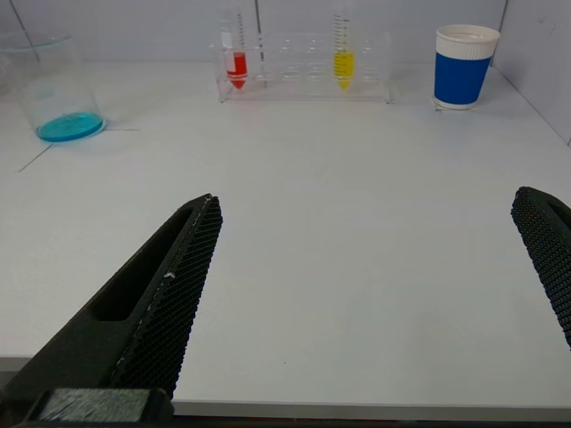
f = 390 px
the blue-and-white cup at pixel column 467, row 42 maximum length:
10.9 centimetres
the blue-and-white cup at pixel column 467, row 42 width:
6.3 centimetres
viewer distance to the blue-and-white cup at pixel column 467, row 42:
45.5 centimetres
